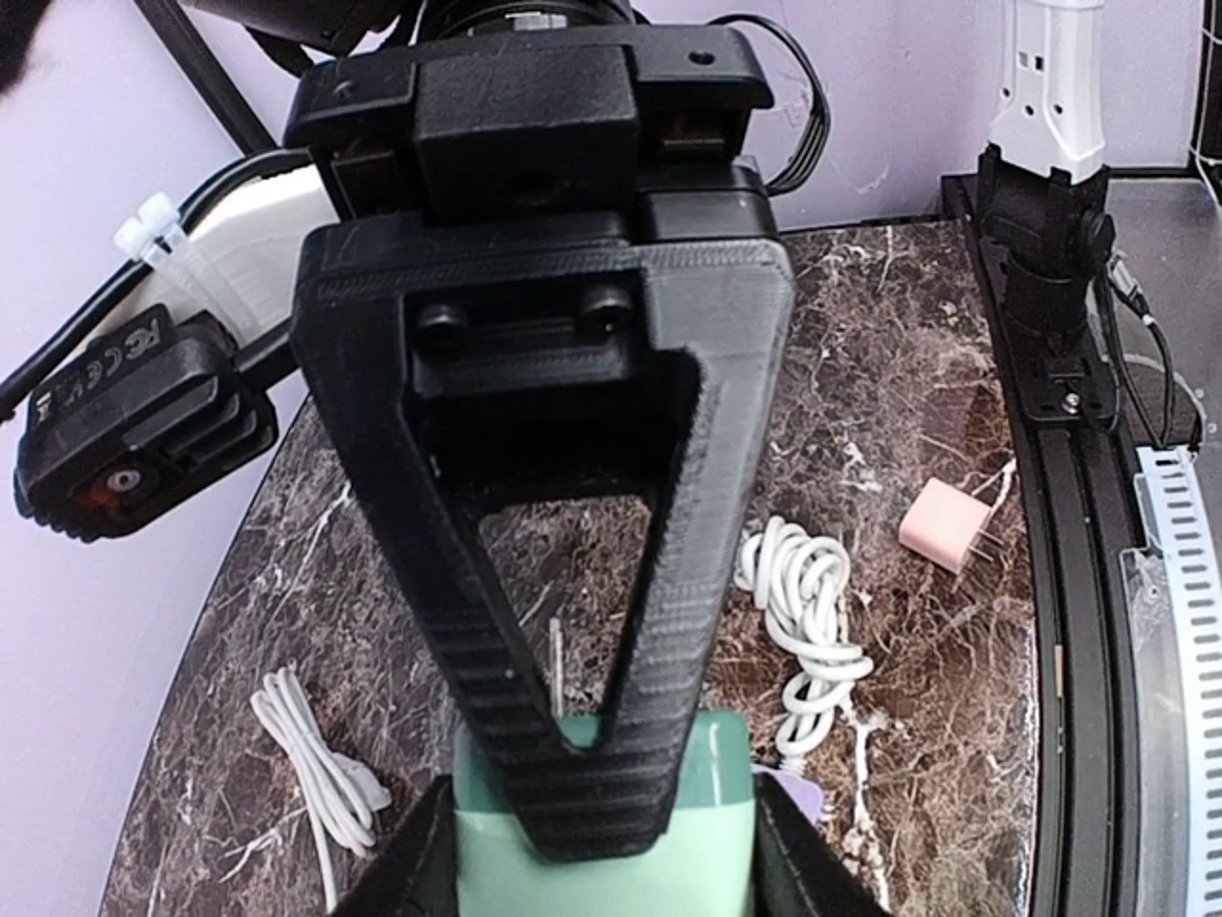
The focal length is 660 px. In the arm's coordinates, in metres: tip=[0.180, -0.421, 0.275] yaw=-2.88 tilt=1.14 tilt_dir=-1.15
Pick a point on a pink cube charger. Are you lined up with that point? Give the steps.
Pink cube charger: at (944, 524)
Going straight down, the gripper lands at: (610, 808)
Error right in the picture ≈ 0.120 m
Error up in the picture ≈ 0.168 m
Picture right, in the arm's axes = (cos(yaw), sin(yaw)) = (cos(-2.88), sin(-2.88)) = (-0.966, -0.259)
Picture up, in the arm's axes = (-sin(yaw), cos(yaw)) = (0.259, -0.966)
Move = error right · picture right + error up · picture up = 0.120 · (-0.966, -0.259) + 0.168 · (0.259, -0.966) = (-0.072, -0.193) m
Target = tip + move = (0.180, -0.421) + (-0.072, -0.193) = (0.108, -0.614) m
Distance to move = √((-0.072)² + (-0.193)²) = 0.206 m
Lined up (within 0.02 m)? 0.206 ≥ 0.02, so no
